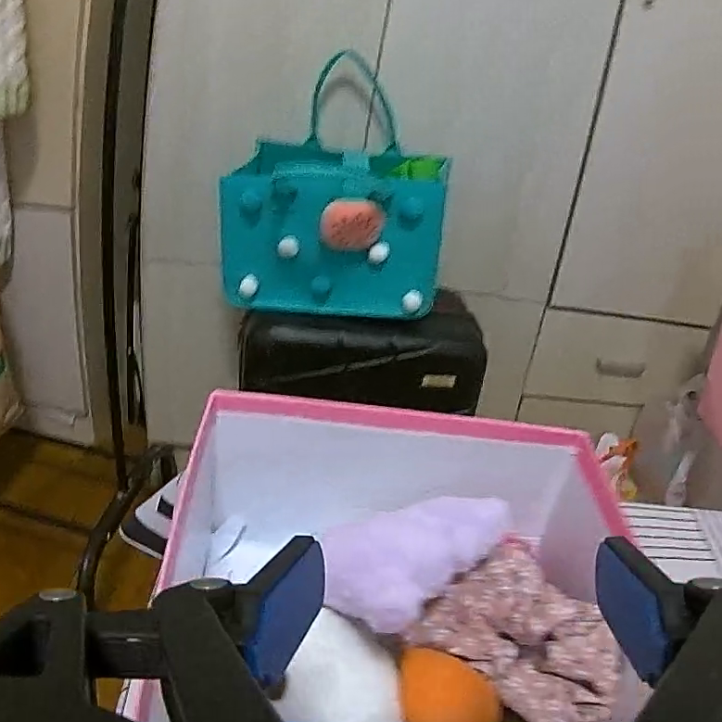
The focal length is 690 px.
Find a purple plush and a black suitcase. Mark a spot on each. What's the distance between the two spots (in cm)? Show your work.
Purple plush: pixel (417, 559), depth ≈ 28.3 cm
Black suitcase: pixel (366, 360), depth ≈ 94.7 cm
Gap in the image plane ≈ 15.2 cm
Depth gap = 94.7 − 28.3 = 66.4 cm
Total distance = √(gap in the image plane² + depth gap²) = √(15.2² + 66.4²) = 68.1 cm
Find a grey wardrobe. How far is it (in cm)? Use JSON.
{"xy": [510, 49], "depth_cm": 95.5}
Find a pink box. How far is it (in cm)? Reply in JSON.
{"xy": [389, 421], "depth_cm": 35.5}
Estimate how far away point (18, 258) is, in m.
1.128
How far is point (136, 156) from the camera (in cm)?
101.0
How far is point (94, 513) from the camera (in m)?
1.215
